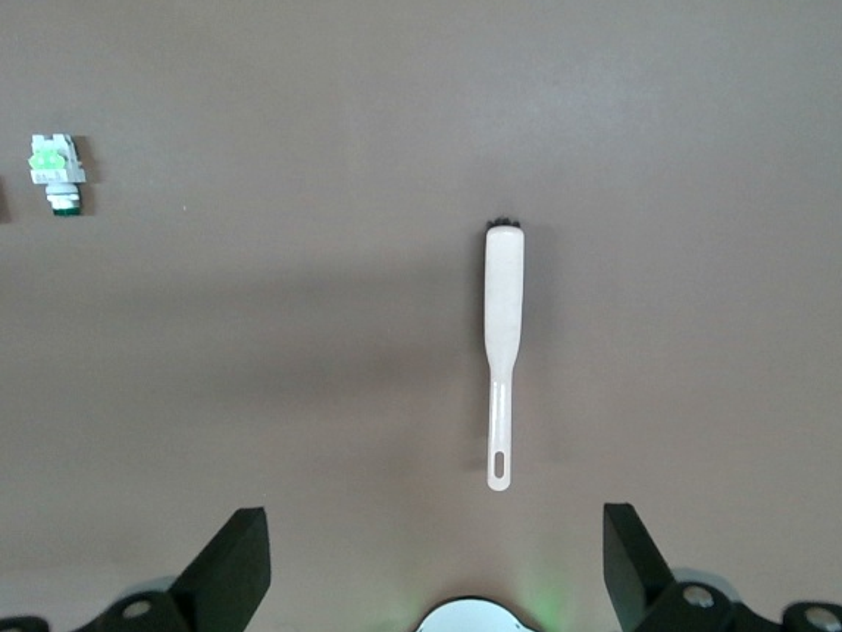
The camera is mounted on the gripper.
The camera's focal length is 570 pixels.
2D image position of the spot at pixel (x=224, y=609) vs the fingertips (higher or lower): lower
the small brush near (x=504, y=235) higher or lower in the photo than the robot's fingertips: higher
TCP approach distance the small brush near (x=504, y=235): 429 mm
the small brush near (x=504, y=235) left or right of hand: right
